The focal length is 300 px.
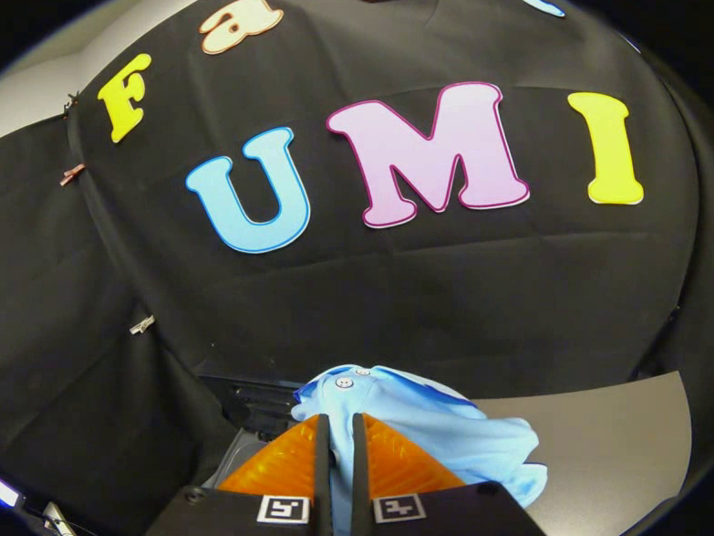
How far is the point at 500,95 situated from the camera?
1.493 ft

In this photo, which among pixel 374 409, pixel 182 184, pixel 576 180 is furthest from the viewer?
pixel 182 184

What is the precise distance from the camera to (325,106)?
558mm

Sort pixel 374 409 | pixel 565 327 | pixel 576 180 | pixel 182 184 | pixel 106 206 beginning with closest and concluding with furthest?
pixel 374 409 < pixel 576 180 < pixel 565 327 < pixel 182 184 < pixel 106 206

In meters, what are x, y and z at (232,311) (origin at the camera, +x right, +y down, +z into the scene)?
(-0.392, 0.151, 0.872)

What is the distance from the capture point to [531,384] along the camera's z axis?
0.734 metres

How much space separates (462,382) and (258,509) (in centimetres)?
86.4

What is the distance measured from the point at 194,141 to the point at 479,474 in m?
0.891

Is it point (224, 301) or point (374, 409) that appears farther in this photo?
point (224, 301)

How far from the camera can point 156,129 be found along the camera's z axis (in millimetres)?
647

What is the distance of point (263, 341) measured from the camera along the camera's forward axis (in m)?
0.897

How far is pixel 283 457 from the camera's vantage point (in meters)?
0.090

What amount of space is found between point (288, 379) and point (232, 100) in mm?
1002

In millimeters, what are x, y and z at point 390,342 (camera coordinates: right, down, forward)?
(93, 231, 785)

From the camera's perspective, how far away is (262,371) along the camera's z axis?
0.969 m

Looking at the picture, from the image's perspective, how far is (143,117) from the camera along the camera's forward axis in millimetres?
632

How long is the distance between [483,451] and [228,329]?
3.129 feet

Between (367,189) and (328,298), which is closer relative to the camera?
(367,189)

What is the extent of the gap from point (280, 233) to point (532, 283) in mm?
623

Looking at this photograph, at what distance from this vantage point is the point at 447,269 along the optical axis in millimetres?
659

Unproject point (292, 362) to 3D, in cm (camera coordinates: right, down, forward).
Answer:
(-20.9, 34.6, 90.7)

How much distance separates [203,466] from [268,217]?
1.368 metres
